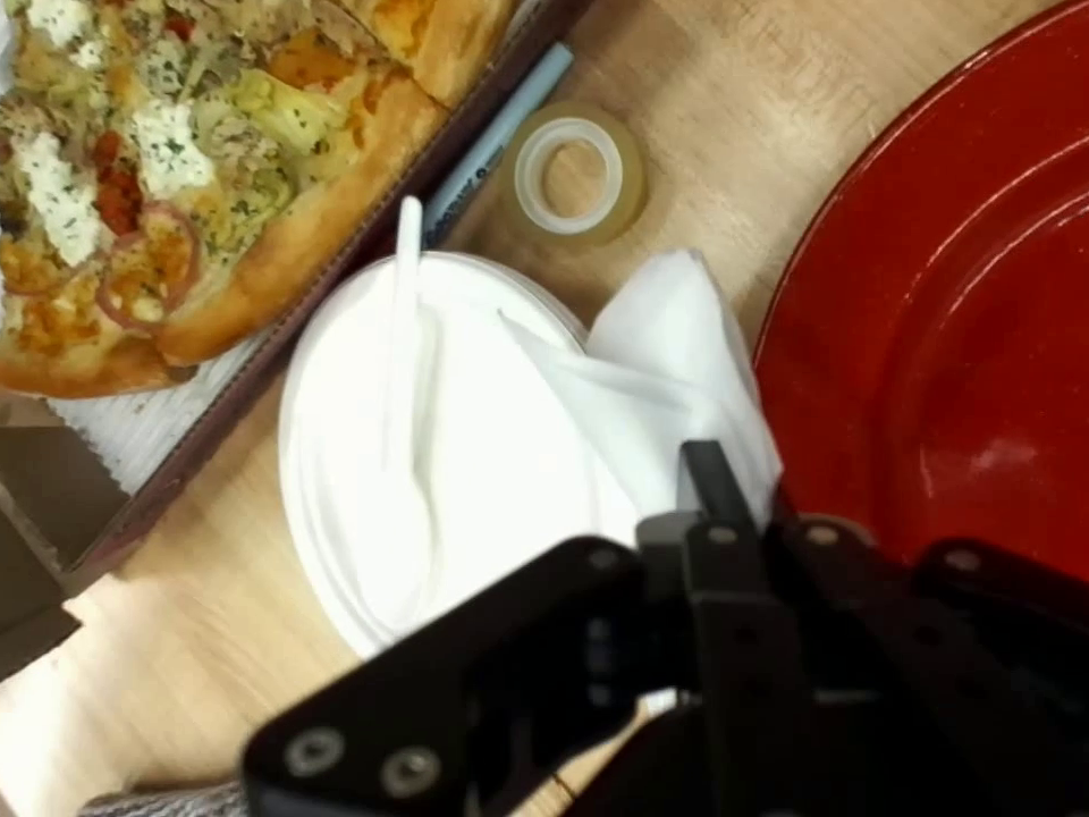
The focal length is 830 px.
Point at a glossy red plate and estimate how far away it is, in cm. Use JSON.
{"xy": [1031, 347], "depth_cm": 24.1}
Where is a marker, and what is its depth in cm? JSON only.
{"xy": [452, 196], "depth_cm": 28.4}
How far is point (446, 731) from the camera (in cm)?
8.7
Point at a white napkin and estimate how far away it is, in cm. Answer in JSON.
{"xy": [658, 387], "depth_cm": 17.8}
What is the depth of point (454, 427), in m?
0.295
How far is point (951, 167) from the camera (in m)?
0.226
